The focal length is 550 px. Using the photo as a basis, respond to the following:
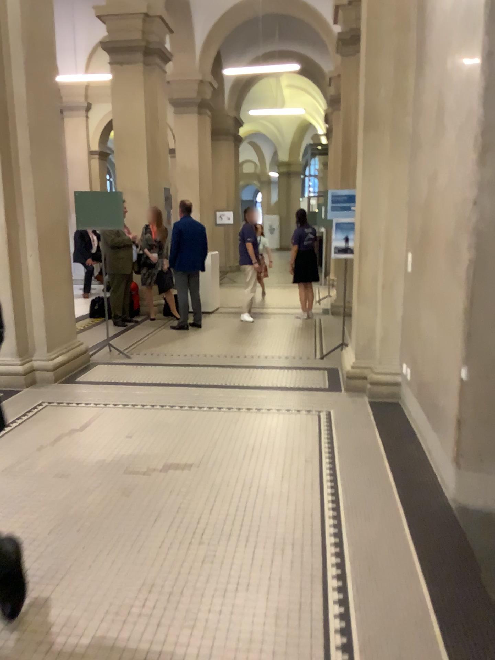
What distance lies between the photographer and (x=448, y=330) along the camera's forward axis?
2885mm

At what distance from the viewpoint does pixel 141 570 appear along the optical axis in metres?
2.34

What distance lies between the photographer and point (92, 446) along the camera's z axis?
3631 mm

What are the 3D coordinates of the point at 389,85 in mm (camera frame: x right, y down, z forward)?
(1126, -1873, 4301)

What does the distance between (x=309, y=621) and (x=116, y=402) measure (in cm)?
283

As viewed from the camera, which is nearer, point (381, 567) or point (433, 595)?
point (433, 595)

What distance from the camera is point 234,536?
2.58 meters

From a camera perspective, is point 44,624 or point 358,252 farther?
point 358,252

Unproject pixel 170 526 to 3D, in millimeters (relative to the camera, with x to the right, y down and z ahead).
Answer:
(-374, 996, 2676)

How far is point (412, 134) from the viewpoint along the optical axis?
156 inches

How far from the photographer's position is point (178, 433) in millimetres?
3869

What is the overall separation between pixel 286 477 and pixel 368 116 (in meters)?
3.08

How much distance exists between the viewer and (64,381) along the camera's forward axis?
193 inches

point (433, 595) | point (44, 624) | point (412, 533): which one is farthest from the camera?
point (412, 533)

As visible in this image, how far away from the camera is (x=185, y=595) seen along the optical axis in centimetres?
218

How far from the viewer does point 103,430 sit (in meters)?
3.90

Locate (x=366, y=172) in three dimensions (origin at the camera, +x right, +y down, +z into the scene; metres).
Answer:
(1.01, -1.27, 4.62)

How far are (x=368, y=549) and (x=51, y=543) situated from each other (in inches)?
57.5

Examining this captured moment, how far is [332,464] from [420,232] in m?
1.78

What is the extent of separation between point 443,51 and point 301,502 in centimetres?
273

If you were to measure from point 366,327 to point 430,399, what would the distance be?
1417 mm

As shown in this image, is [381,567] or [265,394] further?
[265,394]

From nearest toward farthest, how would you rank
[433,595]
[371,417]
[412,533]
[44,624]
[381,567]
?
1. [44,624]
2. [433,595]
3. [381,567]
4. [412,533]
5. [371,417]
